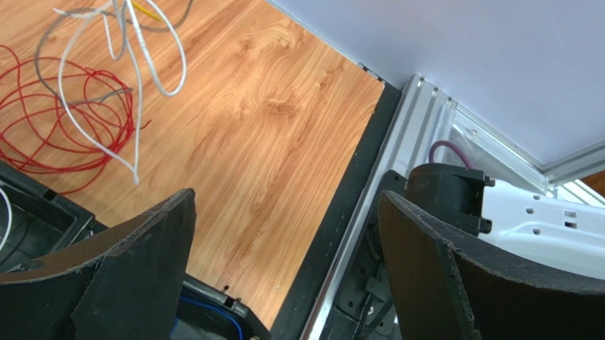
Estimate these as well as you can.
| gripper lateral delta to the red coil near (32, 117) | 256 millimetres to the left |
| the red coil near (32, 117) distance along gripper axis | 176 millimetres |
